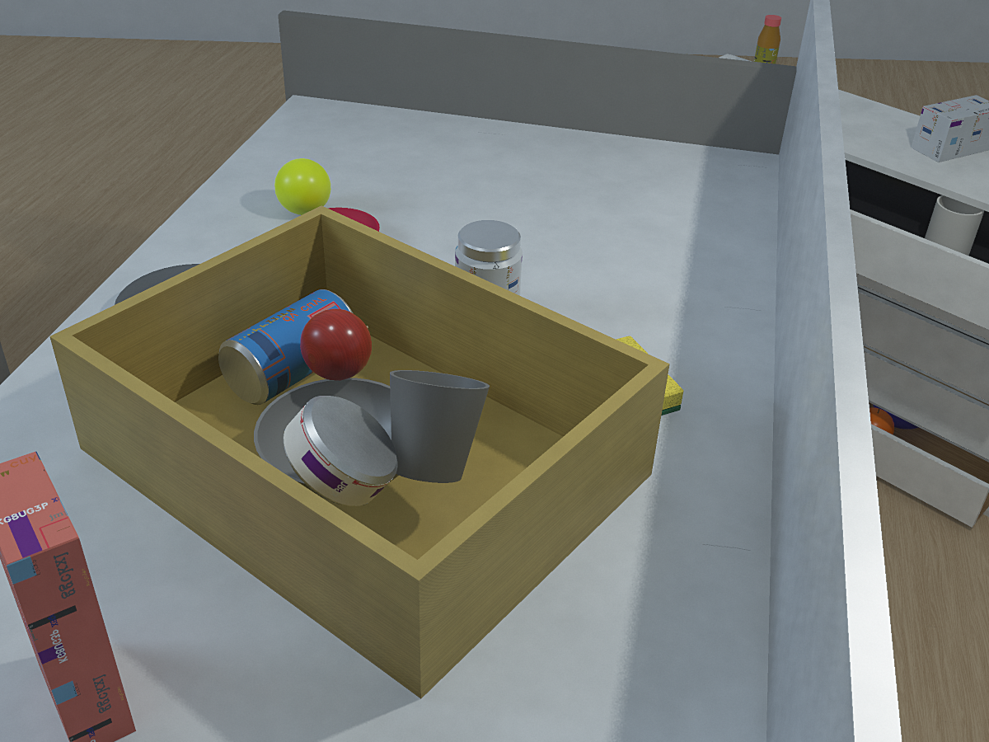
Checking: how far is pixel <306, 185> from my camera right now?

1.2 meters

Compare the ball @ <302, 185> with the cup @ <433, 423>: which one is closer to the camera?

the cup

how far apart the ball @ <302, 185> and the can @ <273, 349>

0.3 meters

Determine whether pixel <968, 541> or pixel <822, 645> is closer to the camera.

pixel <822, 645>

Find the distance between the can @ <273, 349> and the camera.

0.9 meters

